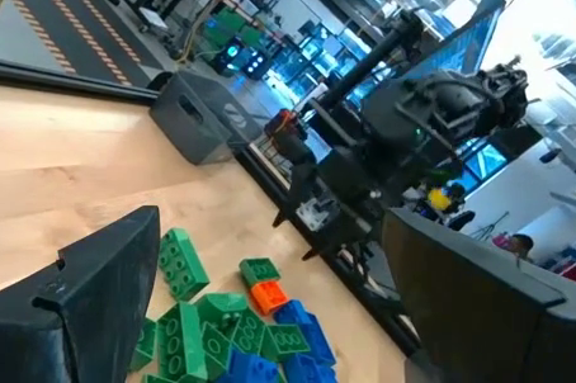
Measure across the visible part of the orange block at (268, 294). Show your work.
Real span: about 3.5 cm
Endpoints: (260, 281), (276, 308)
Apparent span = sqrt((276 - 260)^2 + (308 - 281)^2) = 31 px
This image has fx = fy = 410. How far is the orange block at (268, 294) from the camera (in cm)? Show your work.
Distance from the camera = focal length * real span / apparent span = 410 * 3.5 / 31 = 46.3 cm
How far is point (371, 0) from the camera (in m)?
4.727
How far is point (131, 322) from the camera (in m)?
0.086
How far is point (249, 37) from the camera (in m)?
4.720
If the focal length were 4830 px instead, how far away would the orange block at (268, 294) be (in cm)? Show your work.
Distance from the camera = focal length * real span / apparent span = 4830 * 3.5 / 31 = 545.3 cm
